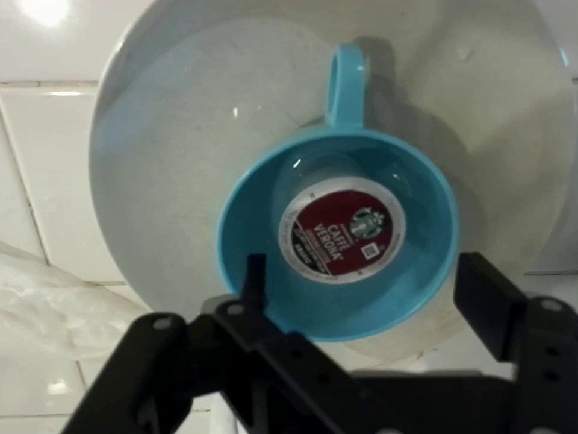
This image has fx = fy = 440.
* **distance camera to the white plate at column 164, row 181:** 211 millimeters
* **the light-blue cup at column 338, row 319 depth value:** 193 millimeters
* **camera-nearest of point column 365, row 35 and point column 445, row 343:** point column 365, row 35
